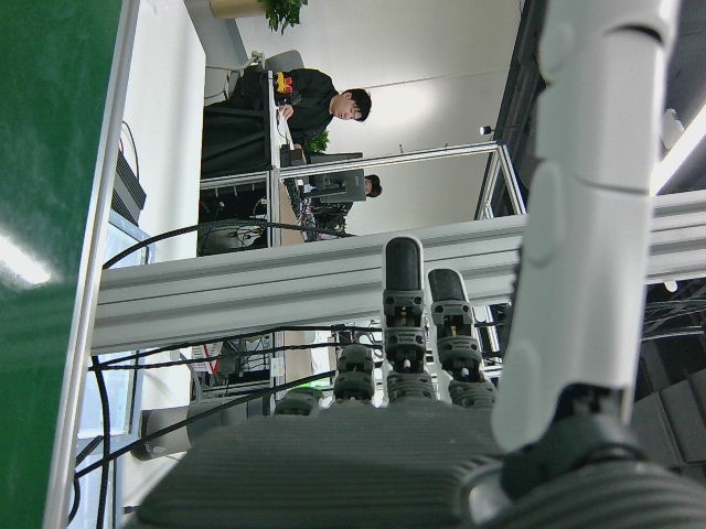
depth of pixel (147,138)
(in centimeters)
100.5 centimeters
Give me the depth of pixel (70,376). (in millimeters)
220 millimeters
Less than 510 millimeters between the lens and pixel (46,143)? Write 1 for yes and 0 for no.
1
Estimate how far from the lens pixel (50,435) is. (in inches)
7.9 inches
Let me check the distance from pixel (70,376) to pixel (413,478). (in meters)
0.196 meters
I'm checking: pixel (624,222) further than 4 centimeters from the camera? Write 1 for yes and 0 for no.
1
